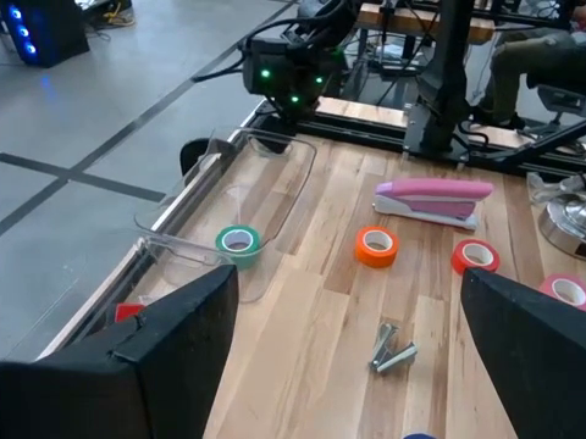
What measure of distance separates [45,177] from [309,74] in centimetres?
205.8

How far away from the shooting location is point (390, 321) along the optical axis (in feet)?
1.63

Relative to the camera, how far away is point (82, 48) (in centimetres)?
352.8

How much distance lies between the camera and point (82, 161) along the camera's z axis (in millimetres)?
2271

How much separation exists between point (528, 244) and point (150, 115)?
8.463 ft

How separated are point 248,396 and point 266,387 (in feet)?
0.07

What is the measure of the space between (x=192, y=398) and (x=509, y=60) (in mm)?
1950

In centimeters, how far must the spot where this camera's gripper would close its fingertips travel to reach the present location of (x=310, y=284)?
43.6

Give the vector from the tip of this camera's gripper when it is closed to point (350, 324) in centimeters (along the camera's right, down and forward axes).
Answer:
(5.7, 11.2, 38.2)

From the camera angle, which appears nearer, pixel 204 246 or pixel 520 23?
pixel 204 246

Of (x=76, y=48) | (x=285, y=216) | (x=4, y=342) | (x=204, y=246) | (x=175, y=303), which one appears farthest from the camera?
(x=76, y=48)

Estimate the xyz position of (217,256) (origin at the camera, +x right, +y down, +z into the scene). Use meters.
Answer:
(-0.104, 0.053, 0.563)

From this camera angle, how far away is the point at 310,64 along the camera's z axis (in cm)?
57.0

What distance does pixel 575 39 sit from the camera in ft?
5.04

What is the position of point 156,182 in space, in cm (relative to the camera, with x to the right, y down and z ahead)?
(-71.3, -19.6, 212.6)

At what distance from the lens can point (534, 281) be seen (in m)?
0.55

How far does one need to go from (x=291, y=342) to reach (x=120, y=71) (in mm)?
3351

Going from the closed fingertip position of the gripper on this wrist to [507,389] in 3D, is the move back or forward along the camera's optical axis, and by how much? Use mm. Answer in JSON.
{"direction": "back", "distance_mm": 25}

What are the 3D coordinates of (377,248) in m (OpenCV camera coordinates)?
(0.125, 0.042, 0.574)

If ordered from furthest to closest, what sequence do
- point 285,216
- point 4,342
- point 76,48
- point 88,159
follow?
point 76,48 > point 88,159 > point 4,342 > point 285,216

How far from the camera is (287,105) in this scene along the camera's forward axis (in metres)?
0.64

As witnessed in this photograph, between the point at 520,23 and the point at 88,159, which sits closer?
the point at 520,23

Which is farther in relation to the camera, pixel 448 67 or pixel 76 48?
pixel 76 48

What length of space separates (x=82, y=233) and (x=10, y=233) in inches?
12.47

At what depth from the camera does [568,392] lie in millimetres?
66

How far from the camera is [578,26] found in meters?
1.61

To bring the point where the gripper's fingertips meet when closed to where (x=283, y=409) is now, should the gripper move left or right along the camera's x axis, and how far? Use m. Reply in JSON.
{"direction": "left", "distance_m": 0.026}
